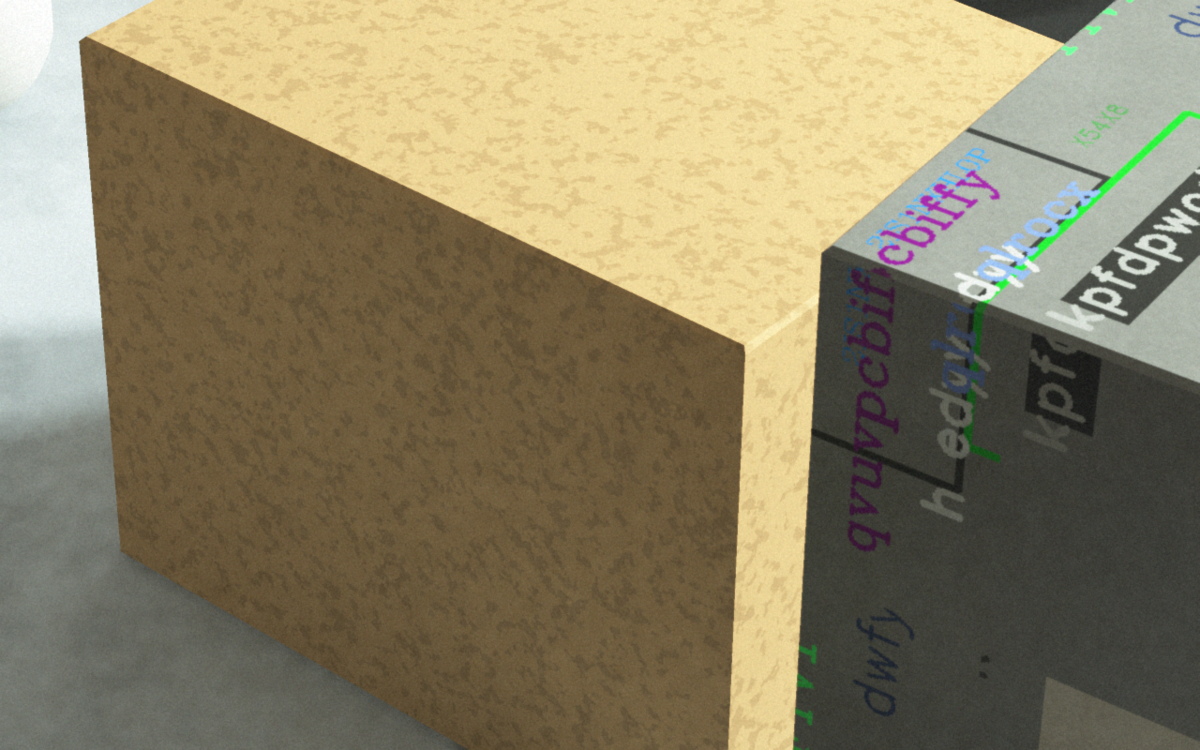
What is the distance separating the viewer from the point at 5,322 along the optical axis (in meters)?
0.652

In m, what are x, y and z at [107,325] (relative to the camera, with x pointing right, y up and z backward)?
(-0.077, 0.008, -0.569)

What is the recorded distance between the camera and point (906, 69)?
535mm

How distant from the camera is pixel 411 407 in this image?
1.733 feet

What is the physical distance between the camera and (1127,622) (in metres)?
0.364

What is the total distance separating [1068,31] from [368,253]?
26.8 cm

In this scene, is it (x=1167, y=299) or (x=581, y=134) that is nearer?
(x=1167, y=299)

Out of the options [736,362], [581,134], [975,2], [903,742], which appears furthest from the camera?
[975,2]

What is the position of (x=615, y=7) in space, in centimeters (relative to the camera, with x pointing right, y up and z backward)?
(0.2, 5.6, -54.9)

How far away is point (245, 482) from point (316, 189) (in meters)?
0.064

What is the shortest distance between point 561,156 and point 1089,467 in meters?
0.171

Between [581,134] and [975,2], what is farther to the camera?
[975,2]

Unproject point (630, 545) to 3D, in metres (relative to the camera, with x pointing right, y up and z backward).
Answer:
(0.004, -0.024, -0.510)

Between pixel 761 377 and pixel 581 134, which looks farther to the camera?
pixel 581 134

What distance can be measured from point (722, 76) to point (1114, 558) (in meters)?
0.186

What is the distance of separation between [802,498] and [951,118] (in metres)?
0.062

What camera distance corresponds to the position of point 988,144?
0.379m

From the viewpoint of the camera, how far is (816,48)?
540 millimetres

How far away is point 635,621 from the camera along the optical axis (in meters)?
0.517

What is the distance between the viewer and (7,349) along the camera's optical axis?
64.5cm

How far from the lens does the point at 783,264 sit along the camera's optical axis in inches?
19.38

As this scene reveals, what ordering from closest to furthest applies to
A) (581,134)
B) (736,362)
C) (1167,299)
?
(1167,299)
(736,362)
(581,134)

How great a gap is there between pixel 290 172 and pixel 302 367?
0.111 feet
